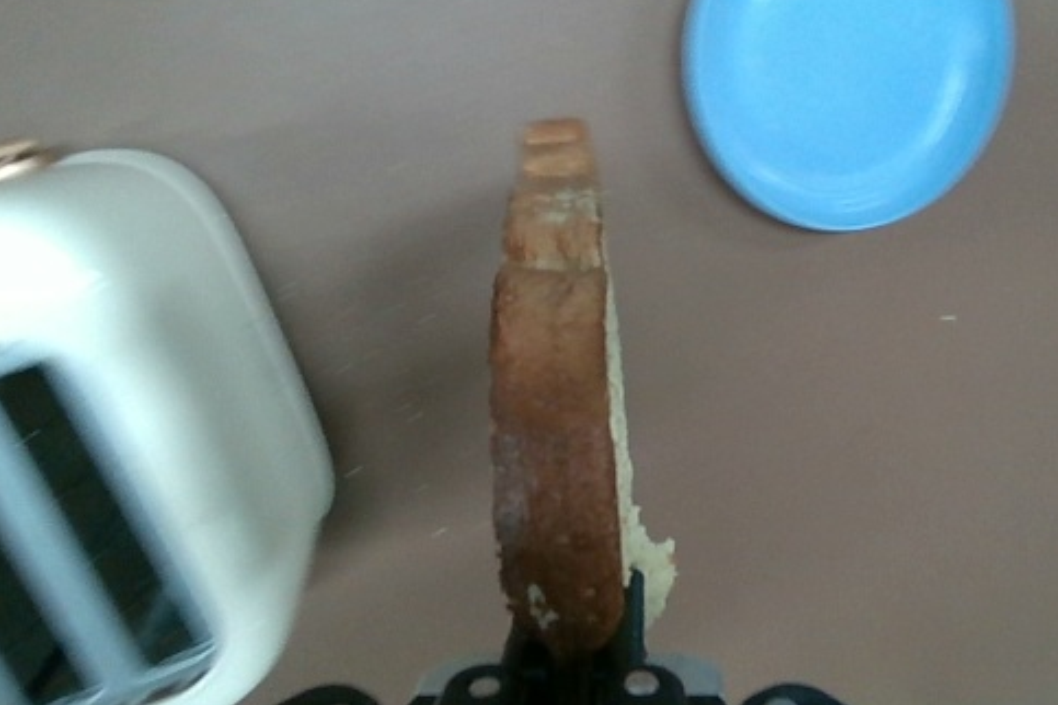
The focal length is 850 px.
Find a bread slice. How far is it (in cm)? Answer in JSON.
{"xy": [572, 537], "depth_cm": 12.3}
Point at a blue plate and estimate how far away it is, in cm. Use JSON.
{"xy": [851, 18], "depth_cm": 49.1}
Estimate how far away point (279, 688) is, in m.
0.510
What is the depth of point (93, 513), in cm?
31.3
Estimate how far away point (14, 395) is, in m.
0.296
